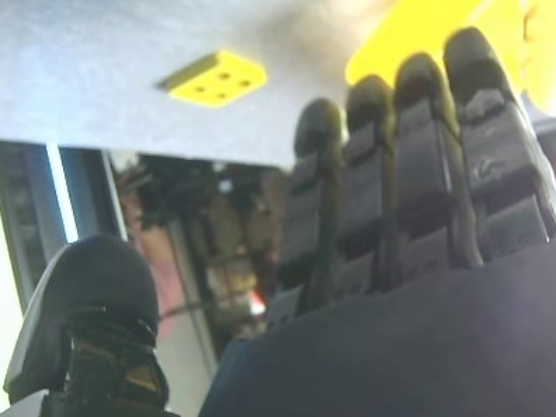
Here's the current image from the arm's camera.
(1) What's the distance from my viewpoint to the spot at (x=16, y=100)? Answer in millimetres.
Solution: Roughly 258 mm.
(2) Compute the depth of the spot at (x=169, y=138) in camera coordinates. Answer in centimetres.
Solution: Maybe 35.7 cm.
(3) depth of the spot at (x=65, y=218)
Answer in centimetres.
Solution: The camera is 46.6 cm from the spot at (x=65, y=218).
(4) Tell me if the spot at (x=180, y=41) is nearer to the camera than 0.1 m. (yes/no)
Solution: no
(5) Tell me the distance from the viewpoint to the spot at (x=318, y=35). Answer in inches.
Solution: The spot at (x=318, y=35) sits about 10.4 in away.
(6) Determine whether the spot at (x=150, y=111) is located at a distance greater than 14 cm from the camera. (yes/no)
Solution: yes
